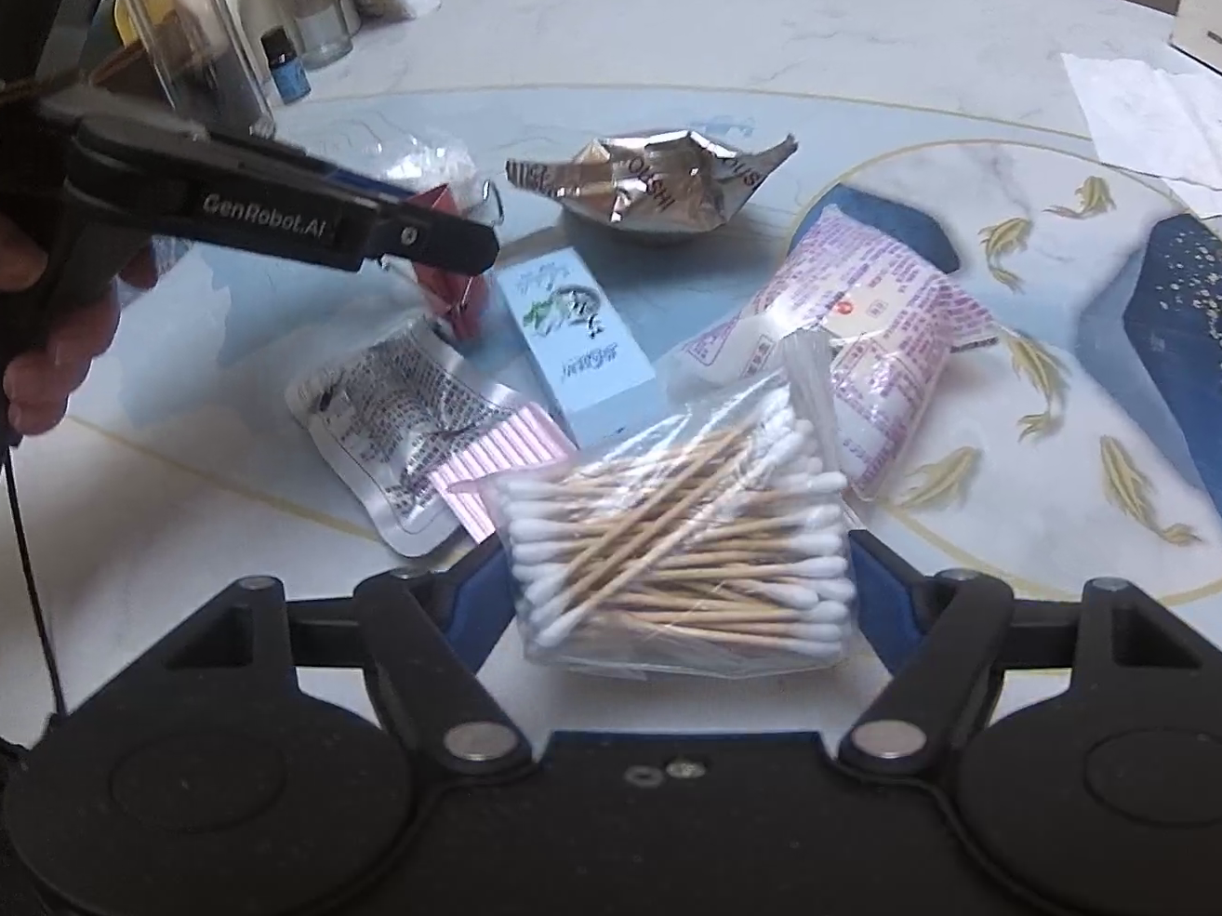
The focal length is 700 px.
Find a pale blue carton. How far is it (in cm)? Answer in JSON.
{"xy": [601, 384], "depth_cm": 20.3}
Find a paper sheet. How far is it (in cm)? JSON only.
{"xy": [1190, 132], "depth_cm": 32.4}
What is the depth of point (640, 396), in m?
0.203
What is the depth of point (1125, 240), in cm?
27.3
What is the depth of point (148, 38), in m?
0.307
